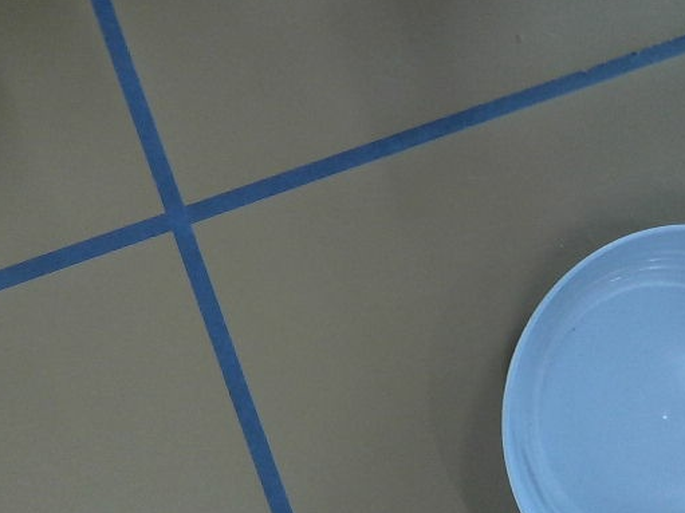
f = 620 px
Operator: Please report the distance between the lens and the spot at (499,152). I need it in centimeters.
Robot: 34.2 centimeters
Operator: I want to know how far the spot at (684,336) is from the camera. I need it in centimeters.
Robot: 33.9 centimeters
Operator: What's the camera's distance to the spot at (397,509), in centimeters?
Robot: 32.2 centimeters
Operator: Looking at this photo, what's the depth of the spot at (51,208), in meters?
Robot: 0.316 meters
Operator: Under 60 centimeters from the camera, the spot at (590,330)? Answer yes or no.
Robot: yes
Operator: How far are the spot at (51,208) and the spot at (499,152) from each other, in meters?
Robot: 0.237 meters
